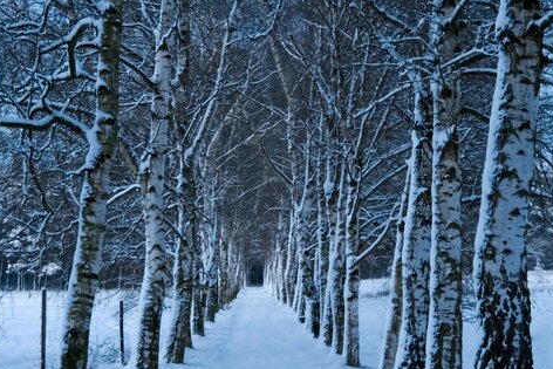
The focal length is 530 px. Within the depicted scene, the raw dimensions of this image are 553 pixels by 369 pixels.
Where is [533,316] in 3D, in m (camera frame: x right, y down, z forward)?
(9.87, 5.09, 20.62)

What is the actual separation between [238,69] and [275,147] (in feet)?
37.1

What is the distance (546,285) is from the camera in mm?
34945

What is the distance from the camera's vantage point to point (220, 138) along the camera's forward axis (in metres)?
23.4

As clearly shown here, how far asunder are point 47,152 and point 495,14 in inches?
354

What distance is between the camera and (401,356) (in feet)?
27.6

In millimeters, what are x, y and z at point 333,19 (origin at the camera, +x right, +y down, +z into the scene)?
(1303, -3798, 12331)

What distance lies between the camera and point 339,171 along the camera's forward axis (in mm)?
16328

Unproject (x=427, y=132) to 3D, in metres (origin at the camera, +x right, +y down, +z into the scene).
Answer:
(2.41, -0.83, 8.62)

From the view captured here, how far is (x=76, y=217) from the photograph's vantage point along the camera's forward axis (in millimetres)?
11830

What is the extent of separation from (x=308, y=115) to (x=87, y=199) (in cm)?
1085

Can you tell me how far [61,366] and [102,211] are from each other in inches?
68.2

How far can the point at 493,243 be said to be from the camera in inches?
199

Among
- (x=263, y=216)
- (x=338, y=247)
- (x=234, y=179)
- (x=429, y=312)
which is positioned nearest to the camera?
(x=429, y=312)

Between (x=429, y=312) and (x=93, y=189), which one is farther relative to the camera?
(x=429, y=312)

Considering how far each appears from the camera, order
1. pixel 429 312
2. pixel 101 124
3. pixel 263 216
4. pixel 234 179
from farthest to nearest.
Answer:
pixel 263 216 > pixel 234 179 > pixel 429 312 > pixel 101 124

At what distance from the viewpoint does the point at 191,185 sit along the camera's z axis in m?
12.6

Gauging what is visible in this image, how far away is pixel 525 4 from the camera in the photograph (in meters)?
5.34

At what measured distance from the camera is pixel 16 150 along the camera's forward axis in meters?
7.69

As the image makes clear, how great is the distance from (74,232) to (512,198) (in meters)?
9.84

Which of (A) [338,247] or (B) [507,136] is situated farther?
(A) [338,247]

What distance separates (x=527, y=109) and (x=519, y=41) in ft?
2.21

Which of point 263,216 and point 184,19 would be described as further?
point 263,216
